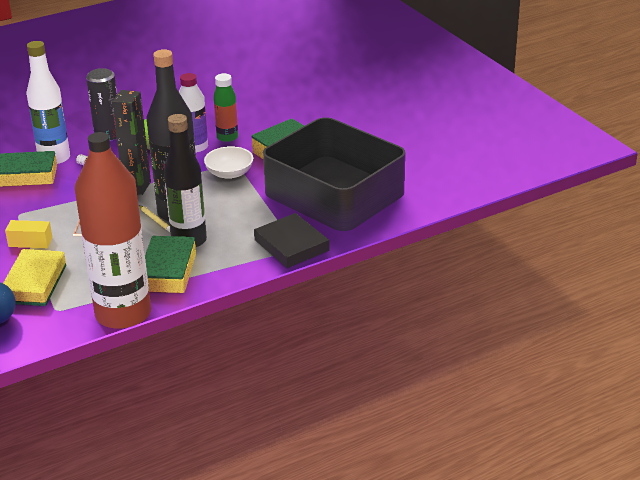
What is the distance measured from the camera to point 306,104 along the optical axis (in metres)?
2.418

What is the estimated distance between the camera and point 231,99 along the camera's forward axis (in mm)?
2257

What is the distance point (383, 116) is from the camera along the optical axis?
2.372 meters

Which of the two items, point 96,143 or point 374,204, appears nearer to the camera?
point 96,143

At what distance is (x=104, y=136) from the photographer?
1.700 meters

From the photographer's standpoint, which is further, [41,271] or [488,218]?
[488,218]

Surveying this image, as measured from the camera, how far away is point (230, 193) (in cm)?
215.0

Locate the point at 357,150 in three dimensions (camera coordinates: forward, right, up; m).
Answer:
(2.186, 0.068, 0.163)

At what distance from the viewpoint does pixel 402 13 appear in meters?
2.769

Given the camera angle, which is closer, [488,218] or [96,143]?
[96,143]

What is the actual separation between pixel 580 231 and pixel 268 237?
4.494ft

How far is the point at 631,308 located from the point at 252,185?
1.136 meters

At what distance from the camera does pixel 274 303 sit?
2904mm

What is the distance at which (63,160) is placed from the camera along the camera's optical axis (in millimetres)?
2250

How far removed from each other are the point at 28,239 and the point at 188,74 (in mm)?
441

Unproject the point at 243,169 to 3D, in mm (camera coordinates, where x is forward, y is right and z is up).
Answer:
(2166, -138, 127)

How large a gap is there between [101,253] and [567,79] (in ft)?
7.890
